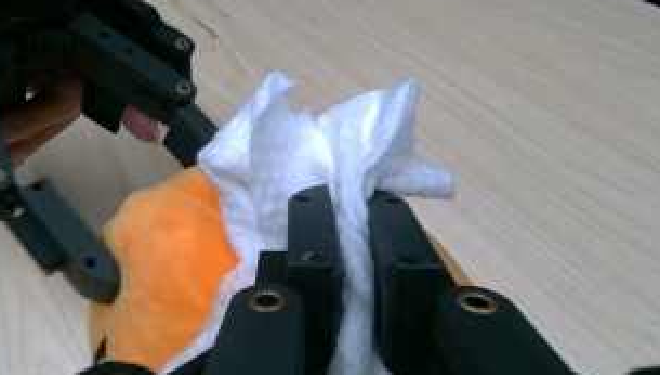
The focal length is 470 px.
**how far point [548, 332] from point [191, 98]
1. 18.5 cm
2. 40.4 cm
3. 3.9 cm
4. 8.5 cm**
1

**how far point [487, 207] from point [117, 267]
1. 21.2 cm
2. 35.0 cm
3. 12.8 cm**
1

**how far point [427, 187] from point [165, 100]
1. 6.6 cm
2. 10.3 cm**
2

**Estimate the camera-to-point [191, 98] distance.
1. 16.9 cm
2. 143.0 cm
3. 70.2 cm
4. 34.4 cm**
1

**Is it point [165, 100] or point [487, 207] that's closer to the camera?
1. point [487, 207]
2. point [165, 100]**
2

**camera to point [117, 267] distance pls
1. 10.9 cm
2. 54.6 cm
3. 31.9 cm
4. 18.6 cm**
1

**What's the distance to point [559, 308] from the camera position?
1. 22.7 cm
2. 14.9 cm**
1

